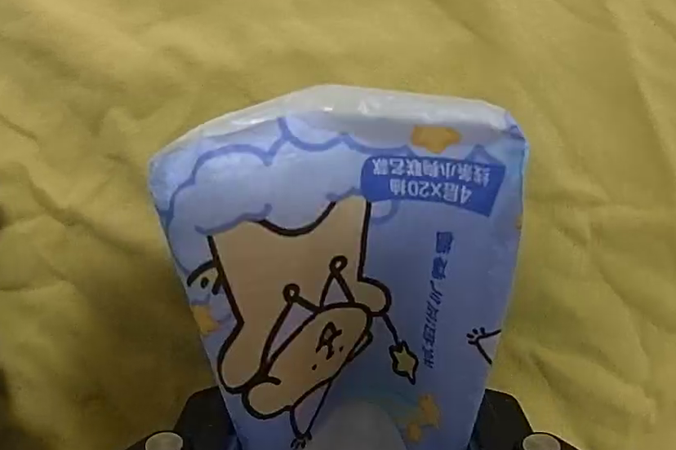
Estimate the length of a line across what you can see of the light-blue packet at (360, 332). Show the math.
True size ≈ 4.9 cm
Opposite edges: (193, 313), (494, 349)
Size in the image = √((494 − 193)² + (349 − 313)²) = 303 px
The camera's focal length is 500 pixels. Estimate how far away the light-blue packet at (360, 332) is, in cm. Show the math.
Distance = focal length × true size ÷ size in the image = 500 × 4.9 ÷ 303 = 8.1 cm
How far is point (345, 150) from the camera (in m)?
0.070
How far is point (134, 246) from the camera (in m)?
0.117
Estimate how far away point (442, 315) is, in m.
0.078
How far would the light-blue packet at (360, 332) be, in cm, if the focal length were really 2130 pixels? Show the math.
Distance = focal length × true size ÷ size in the image = 2130 × 4.9 ÷ 303 = 34.4 cm
